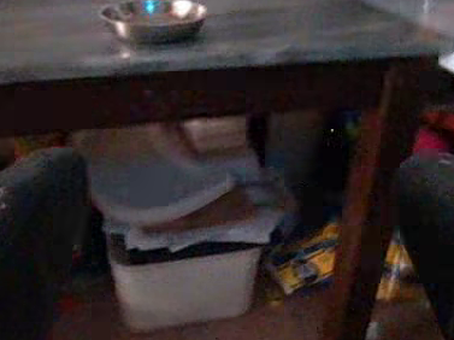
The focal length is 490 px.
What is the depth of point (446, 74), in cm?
65.3
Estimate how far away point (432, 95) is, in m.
0.67
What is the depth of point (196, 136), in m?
1.13
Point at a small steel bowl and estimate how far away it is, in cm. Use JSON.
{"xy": [141, 24], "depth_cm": 56.4}
